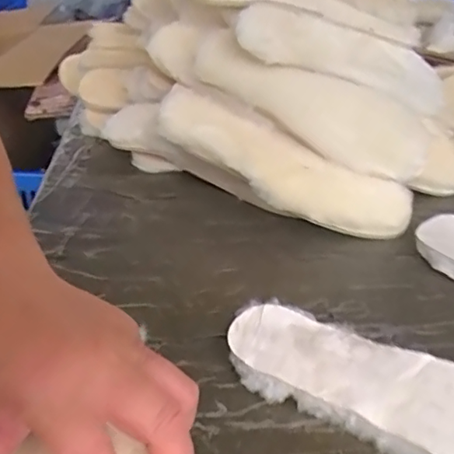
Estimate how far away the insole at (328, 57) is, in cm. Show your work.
Endpoints: (235, 23), (442, 89)
True size ≈ 24.6 cm
Size in the image = sqrt((442 - 235)^2 + (89 - 23)^2) = 217 px
Focal length ≈ 540 px
Distance = focal length * true size / size in the image = 540 * 24.6 / 217 = 61.2 cm
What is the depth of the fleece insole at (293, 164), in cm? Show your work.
Endpoints: (158, 113), (407, 227)
True size ≈ 27.7 cm
Size in the image = sqrt((407 - 158)^2 + (227 - 113)^2) = 274 px
Distance = focal length * true size / size in the image = 540 * 27.7 / 274 = 54.6 cm
